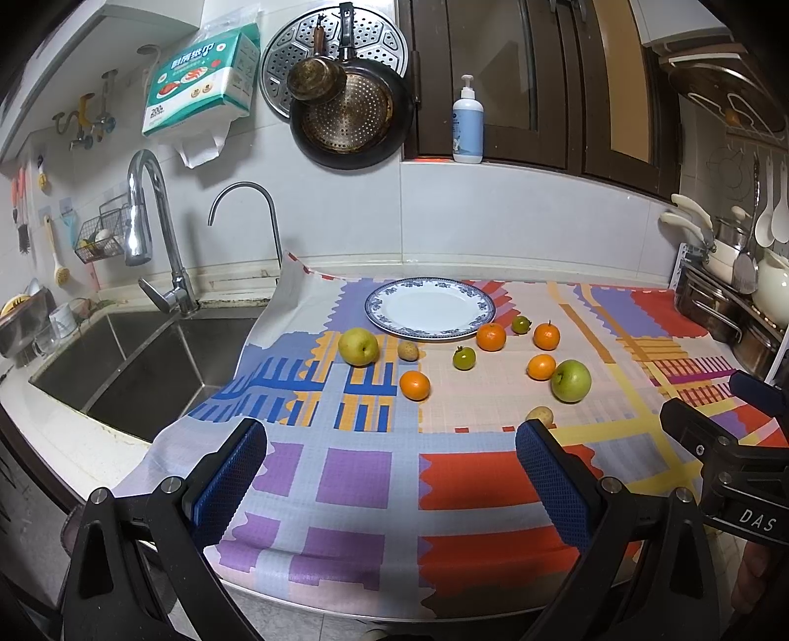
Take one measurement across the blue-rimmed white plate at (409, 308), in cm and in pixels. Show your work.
Actual span ≈ 21.2 cm
Edge pixels: (365, 309), (494, 309)
Span in the image = 494 - 365 = 129 px
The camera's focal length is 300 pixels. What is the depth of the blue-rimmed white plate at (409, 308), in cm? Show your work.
Depth = focal length · actual span / span in the image = 300 · 21.2 / 129 = 49.3 cm
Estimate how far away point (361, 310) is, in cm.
51.3
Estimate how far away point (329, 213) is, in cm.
55.1
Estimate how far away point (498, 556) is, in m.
0.17
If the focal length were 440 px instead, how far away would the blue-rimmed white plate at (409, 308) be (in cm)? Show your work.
Depth = focal length · actual span / span in the image = 440 · 21.2 / 129 = 72.3 cm
